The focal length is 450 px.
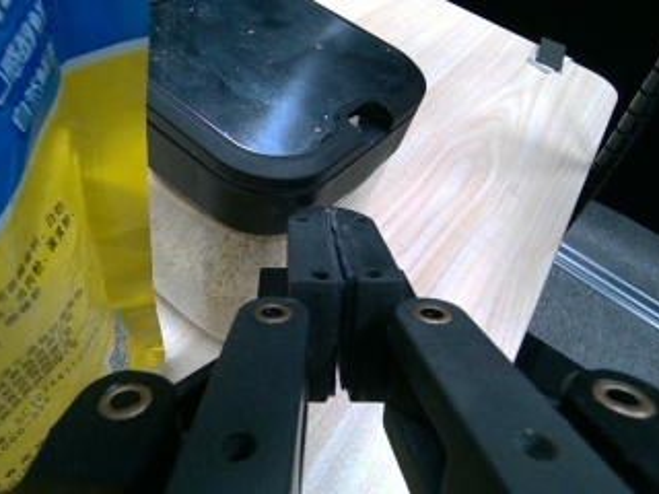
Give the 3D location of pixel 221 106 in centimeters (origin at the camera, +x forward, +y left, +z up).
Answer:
(9.7, 2.4, 3.1)

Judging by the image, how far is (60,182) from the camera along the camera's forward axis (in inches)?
2.47

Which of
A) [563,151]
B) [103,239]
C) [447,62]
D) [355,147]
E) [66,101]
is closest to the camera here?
[66,101]

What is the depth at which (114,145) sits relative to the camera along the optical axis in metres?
0.07

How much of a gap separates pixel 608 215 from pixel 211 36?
1.48 meters

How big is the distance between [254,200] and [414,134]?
0.619 ft

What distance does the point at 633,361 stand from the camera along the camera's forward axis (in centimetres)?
104.7

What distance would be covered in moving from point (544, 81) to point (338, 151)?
1.005ft

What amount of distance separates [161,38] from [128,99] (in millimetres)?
52

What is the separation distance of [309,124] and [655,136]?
1213 mm

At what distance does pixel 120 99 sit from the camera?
0.06 metres

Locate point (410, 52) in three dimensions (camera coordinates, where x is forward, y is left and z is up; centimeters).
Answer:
(32.1, -5.7, 13.8)

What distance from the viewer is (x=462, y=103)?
0.971 feet

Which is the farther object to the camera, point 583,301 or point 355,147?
point 583,301

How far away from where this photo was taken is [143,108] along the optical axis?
66 millimetres

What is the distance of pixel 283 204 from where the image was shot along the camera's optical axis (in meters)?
0.10

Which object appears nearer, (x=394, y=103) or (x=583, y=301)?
(x=394, y=103)

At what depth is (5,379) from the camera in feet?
0.21

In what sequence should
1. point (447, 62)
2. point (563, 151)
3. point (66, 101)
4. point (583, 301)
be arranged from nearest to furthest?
point (66, 101), point (563, 151), point (447, 62), point (583, 301)

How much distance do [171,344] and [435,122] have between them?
0.20 meters

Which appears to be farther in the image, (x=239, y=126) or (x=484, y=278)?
(x=484, y=278)

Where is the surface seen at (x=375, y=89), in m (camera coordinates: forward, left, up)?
(0.118, -0.012, 0.041)

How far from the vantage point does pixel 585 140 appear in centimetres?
30.5
